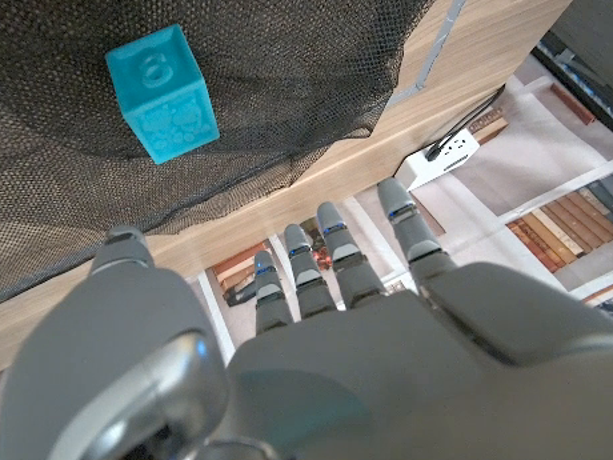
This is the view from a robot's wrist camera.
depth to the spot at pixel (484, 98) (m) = 0.603
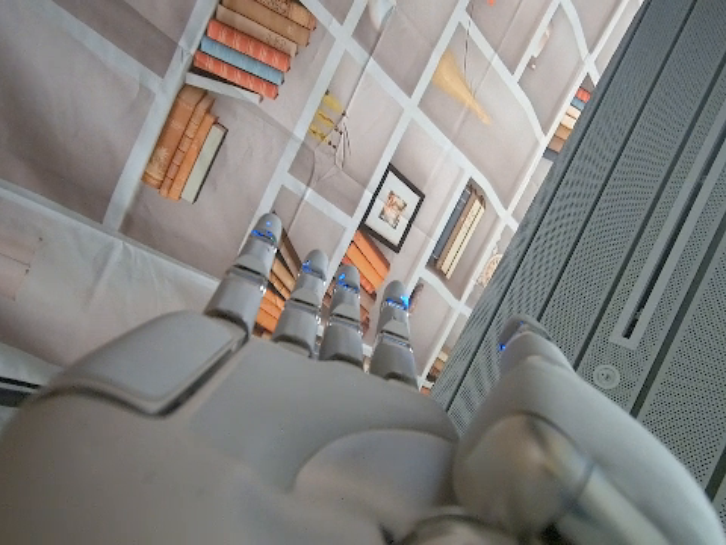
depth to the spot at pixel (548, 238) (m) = 1.484
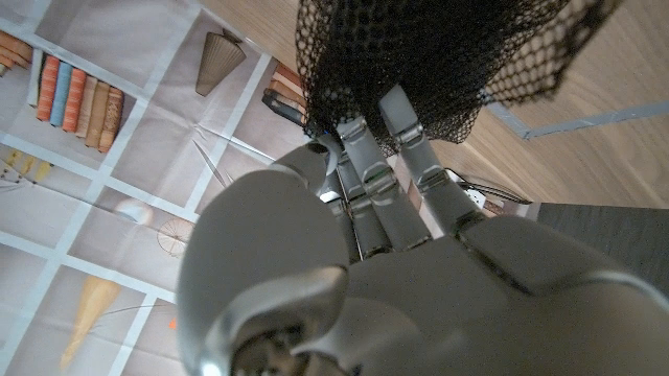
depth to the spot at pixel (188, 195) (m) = 0.450
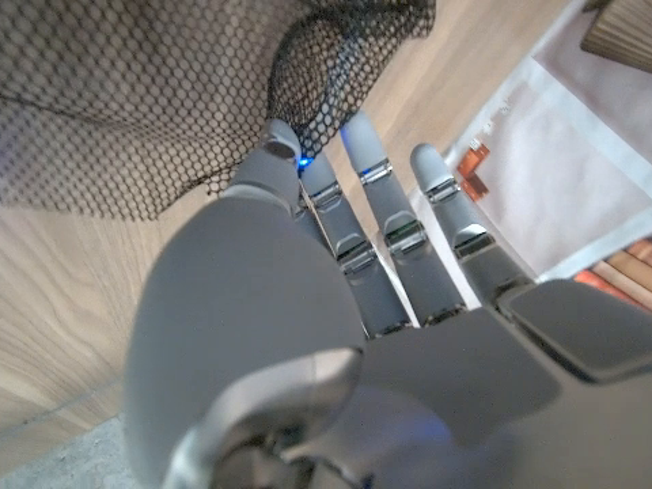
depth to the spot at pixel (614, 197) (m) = 0.311
